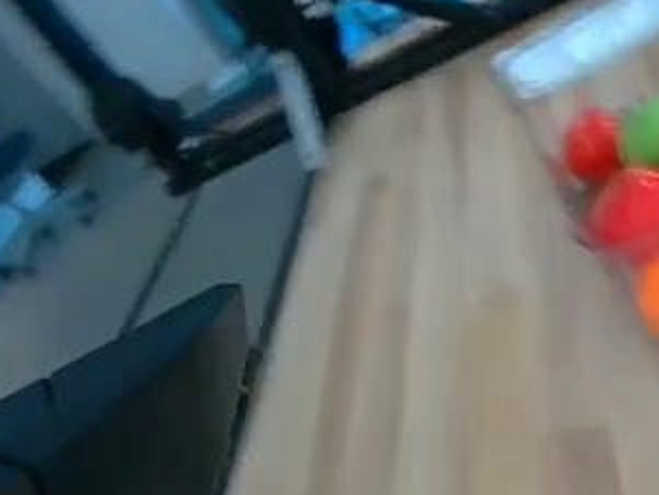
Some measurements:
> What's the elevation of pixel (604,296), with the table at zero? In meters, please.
~0.000 metres
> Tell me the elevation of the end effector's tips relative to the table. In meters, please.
~0.256 metres
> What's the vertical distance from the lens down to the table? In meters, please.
~0.330 metres
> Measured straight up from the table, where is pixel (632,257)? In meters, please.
~0.053 metres
